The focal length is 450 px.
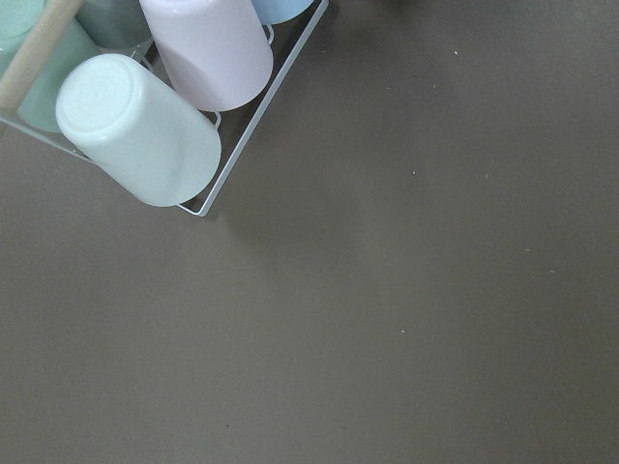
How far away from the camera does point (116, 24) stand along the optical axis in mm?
293

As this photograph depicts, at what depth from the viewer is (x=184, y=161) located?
286 mm

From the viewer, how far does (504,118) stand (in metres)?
0.380

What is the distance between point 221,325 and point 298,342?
68 mm

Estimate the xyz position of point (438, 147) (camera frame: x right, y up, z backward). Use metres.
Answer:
(0.110, 0.074, -0.384)

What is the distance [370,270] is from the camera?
0.381 metres

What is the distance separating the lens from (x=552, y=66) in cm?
37.9

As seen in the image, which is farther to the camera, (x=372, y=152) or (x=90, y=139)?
(x=372, y=152)

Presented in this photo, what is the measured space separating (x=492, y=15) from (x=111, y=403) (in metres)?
0.474

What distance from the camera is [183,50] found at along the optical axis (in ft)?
0.891

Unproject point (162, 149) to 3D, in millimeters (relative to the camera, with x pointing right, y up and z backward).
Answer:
(-88, 51, -268)

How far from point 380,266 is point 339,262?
0.034m

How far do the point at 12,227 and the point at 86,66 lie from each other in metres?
0.241

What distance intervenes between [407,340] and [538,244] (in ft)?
0.437

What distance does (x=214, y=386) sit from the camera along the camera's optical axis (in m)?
0.386

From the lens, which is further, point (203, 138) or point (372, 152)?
point (372, 152)

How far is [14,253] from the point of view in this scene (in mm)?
415

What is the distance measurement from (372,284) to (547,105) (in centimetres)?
21.0

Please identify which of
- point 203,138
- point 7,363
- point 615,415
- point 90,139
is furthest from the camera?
point 7,363

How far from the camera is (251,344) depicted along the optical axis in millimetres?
386

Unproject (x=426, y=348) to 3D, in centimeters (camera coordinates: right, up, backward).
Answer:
(9.6, -9.4, -37.1)

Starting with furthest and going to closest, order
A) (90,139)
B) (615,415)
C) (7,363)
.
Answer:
(7,363) → (615,415) → (90,139)

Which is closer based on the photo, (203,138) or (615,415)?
(203,138)
